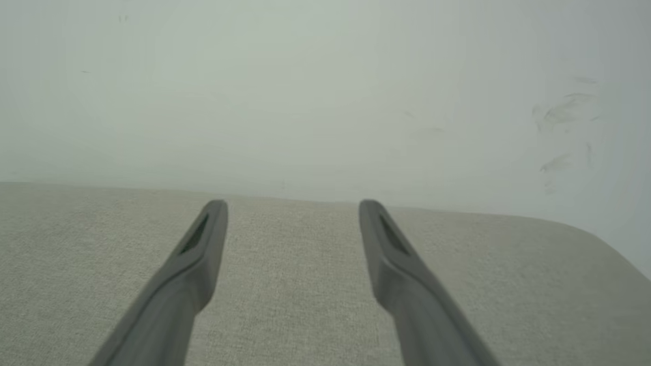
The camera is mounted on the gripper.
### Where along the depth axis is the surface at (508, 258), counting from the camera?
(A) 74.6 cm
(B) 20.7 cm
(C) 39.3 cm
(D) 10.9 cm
C

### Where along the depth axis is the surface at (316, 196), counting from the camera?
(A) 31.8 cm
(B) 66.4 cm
B

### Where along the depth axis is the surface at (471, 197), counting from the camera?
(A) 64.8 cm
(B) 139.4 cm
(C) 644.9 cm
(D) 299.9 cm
A

